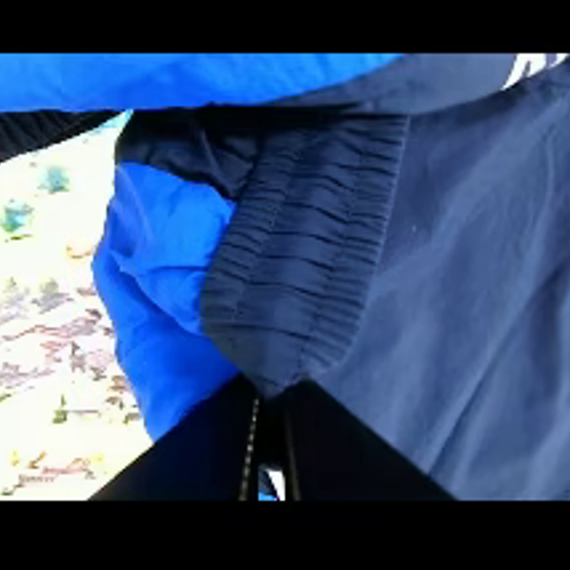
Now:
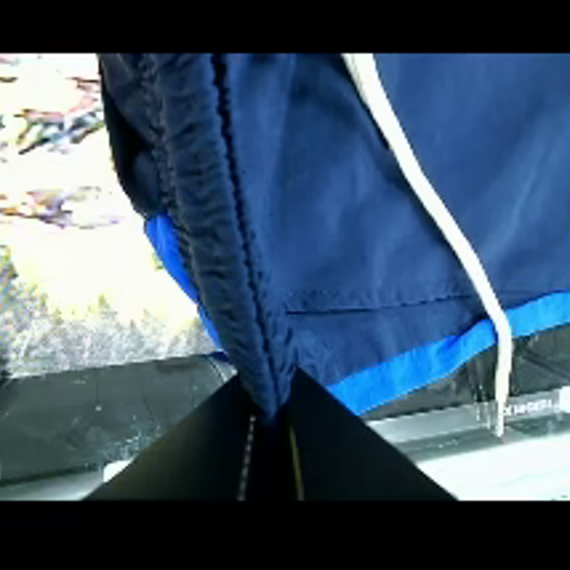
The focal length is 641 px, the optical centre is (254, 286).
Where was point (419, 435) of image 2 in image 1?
out of view
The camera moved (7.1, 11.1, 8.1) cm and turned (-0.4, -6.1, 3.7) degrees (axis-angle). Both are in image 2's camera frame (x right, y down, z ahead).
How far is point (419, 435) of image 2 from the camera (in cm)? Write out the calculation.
Same point in image 1: out of view, so can't triangulate
Depth ≈ 29.0 cm
